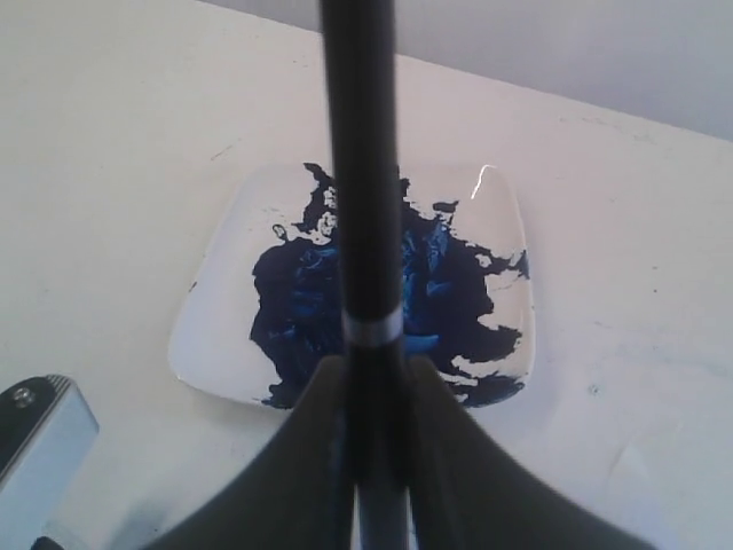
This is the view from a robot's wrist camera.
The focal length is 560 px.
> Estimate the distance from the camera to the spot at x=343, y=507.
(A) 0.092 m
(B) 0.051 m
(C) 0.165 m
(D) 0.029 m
A
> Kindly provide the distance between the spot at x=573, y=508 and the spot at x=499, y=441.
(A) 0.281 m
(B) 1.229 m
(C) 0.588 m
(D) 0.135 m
A
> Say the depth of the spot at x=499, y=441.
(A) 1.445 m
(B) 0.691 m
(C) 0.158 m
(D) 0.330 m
D
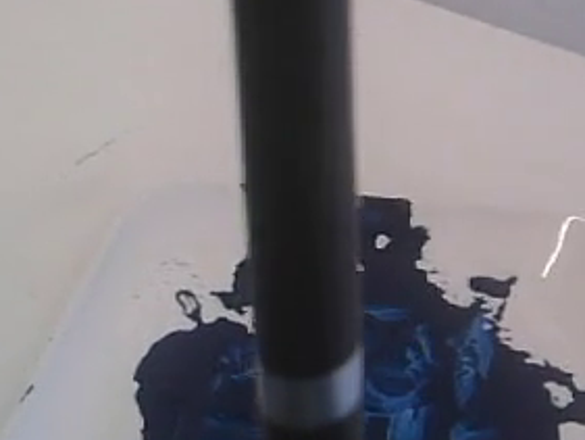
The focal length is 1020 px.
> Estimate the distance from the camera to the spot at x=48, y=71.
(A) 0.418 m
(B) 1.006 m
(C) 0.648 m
C
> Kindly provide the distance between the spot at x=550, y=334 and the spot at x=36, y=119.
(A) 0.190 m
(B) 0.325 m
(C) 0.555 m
B
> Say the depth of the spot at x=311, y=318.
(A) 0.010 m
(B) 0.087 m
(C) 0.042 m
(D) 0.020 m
B
